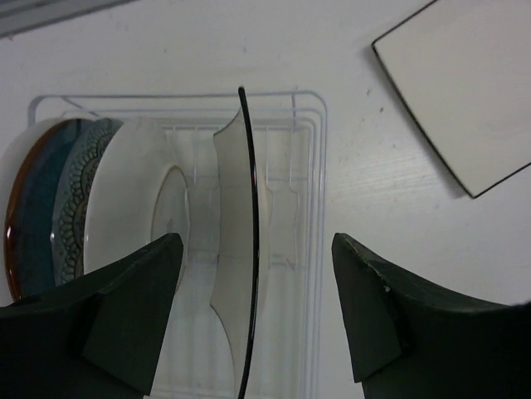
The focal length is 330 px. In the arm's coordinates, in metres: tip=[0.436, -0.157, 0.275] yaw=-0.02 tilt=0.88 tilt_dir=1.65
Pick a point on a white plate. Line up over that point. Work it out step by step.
White plate: pixel (456, 60)
Spot straight below the gripper: (290, 214)
Gap right in the image ≈ 0.186 m
Gap up in the image ≈ 0.170 m
Image right, in the arm's axes = (cos(yaw), sin(yaw)) = (cos(-0.02), sin(-0.02)) = (1.000, -0.020)
Image up, in the arm's axes = (-sin(yaw), cos(yaw)) = (0.020, 1.000)
Move = gap right × image right + gap up × image up = 0.186 × (1.000, -0.020) + 0.170 × (0.020, 1.000) = (0.189, 0.166) m
Target = tip + move = (0.436, -0.157) + (0.189, 0.166) = (0.625, 0.009) m
Length of the move = √(0.189² + 0.166²) = 0.252 m
Lined up before moving (within 0.02 m)? 0.252 ≥ 0.02, so no
